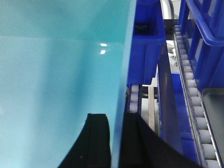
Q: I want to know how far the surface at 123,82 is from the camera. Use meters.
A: It's 0.116 m away.
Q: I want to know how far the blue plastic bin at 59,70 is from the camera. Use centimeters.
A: It's about 21.3 cm away.
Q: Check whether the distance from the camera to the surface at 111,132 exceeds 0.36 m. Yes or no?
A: no
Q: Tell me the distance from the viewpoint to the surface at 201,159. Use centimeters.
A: Somewhere near 38.8 cm.
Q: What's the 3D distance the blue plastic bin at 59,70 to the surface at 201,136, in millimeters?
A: That's roughly 357 mm.
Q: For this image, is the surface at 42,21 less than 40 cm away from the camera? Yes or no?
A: yes
